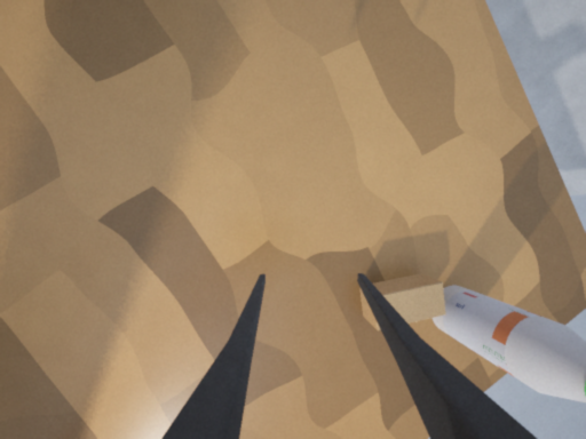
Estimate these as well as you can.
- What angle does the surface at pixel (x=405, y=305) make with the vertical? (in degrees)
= 90
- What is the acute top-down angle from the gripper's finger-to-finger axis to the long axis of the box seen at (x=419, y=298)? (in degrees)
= 8
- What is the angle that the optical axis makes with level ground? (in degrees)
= 81
